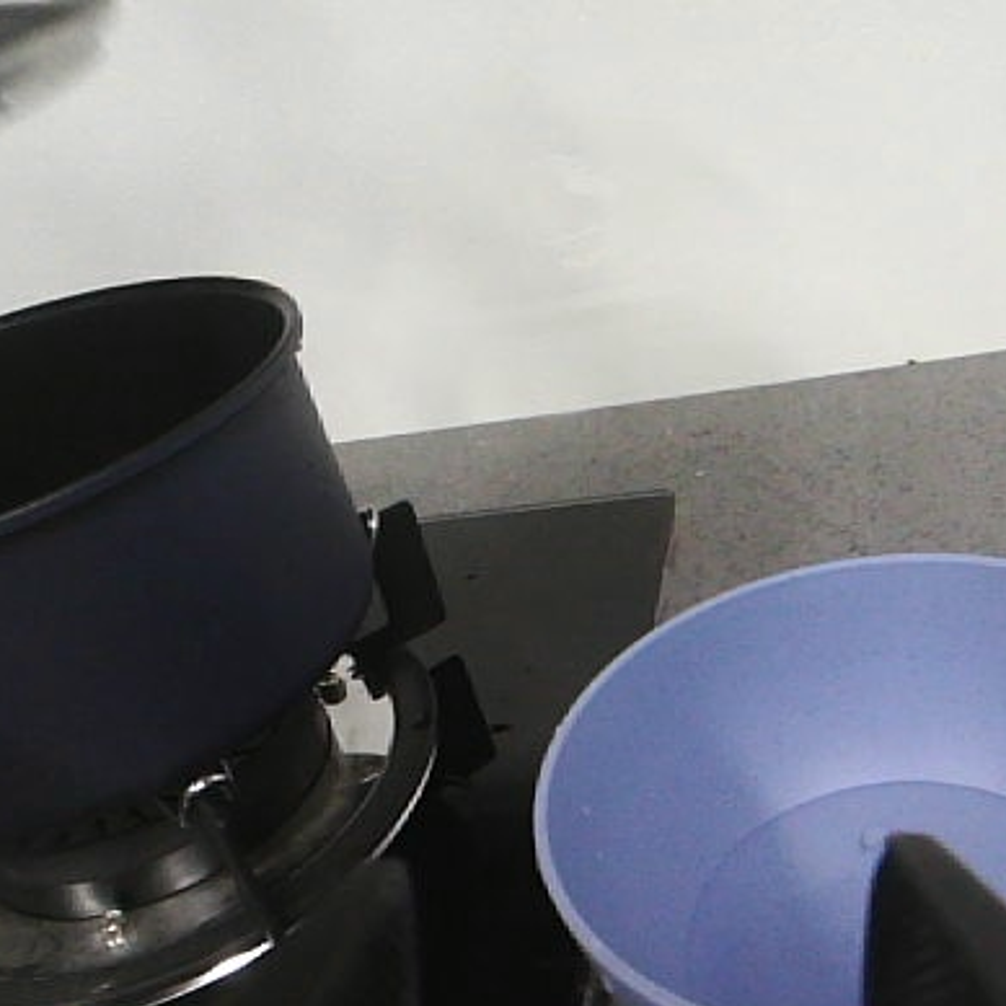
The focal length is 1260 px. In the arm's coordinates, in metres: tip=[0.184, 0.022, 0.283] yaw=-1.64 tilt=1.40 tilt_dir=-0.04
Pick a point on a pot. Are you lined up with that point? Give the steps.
Pot: at (68, 596)
Going straight down, the gripper lands: below the picture
Error right in the picture ≈ -0.132 m
Error up in the picture ≈ 0.157 m
Picture right, in the arm's axes = (cos(yaw), sin(yaw)) = (cos(-1.64), sin(-1.64)) = (-0.069, -0.998)
Picture up, in the arm's axes = (-sin(yaw), cos(yaw)) = (0.998, -0.069)
Move = error right × picture right + error up × picture up = -0.132 × (-0.069, -0.998) + 0.157 × (0.998, -0.069) = (0.166, 0.121) m
Goal = tip + move = (0.184, 0.022) + (0.166, 0.121) = (0.350, 0.143) m
Length of the move = √(0.166² + 0.121²) = 0.205 m
Lined up (within 0.02 m)? 0.205 ≥ 0.02, so no
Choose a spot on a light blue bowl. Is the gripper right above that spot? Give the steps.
Light blue bowl: at (945, 751)
Going straight down, the gripper lands: below the picture
Error right in the picture ≈ 0.056 m
Error up in the picture ≈ 0.182 m
Picture right, in the arm's axes = (cos(yaw), sin(yaw)) = (cos(-1.64), sin(-1.64)) = (-0.069, -0.998)
Picture up, in the arm's axes = (-sin(yaw), cos(yaw)) = (0.998, -0.069)
Move = error right × picture right + error up × picture up = 0.056 × (-0.069, -0.998) + 0.182 × (0.998, -0.069) = (0.178, -0.068) m
Goal = tip + move = (0.184, 0.022) + (0.178, -0.068) = (0.362, -0.046) m
Length of the move = √(0.178² + (-0.068)²) = 0.191 m
Lined up (within 0.02 m)? 0.191 ≥ 0.02, so no
